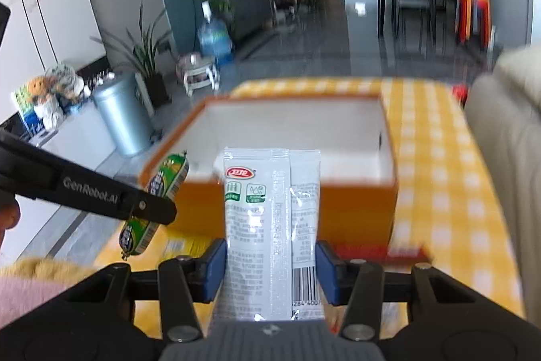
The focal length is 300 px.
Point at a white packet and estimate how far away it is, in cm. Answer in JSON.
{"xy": [257, 282], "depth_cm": 13.2}
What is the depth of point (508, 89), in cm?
62.7
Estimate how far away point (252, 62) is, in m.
2.399
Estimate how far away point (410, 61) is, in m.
1.983
